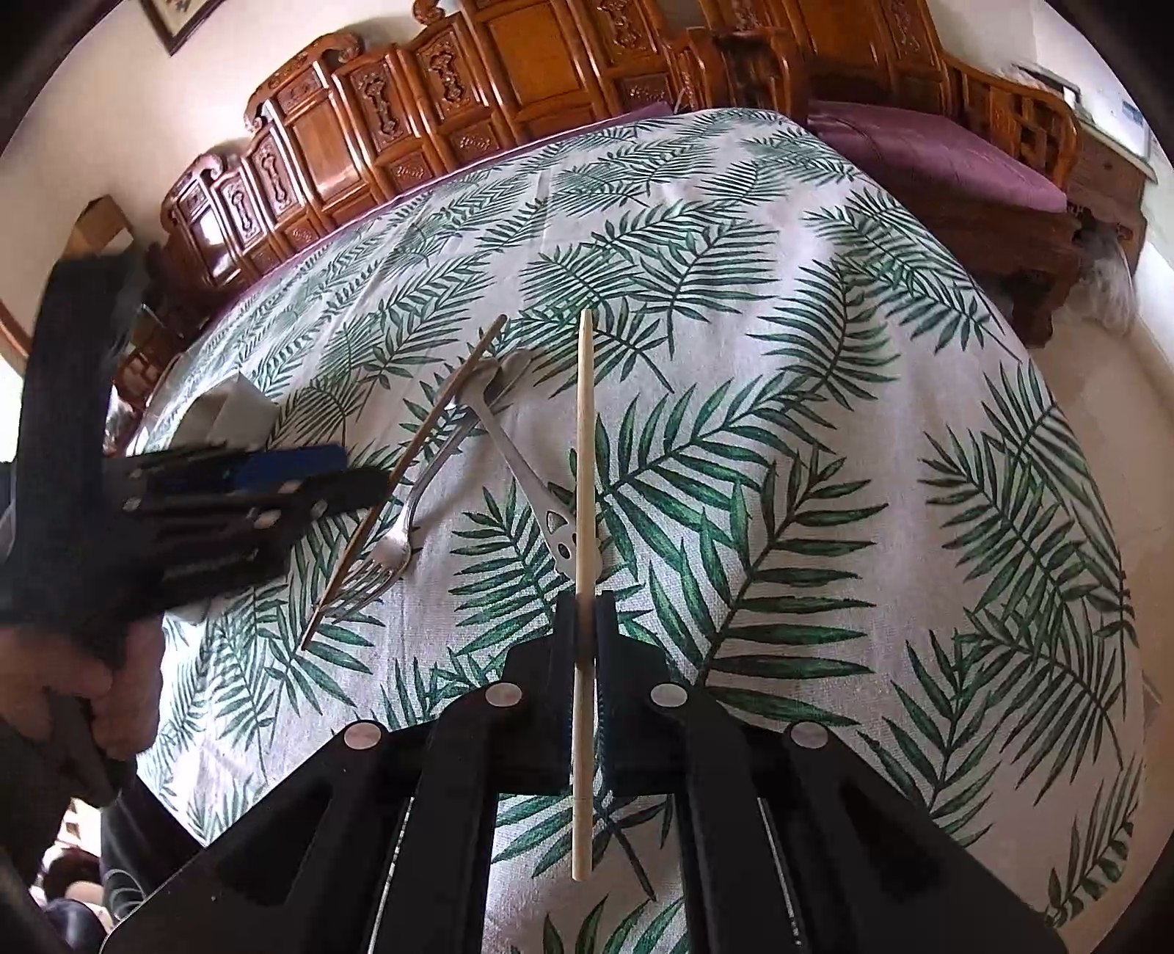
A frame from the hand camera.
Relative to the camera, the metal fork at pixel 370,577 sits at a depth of 20.5 cm.
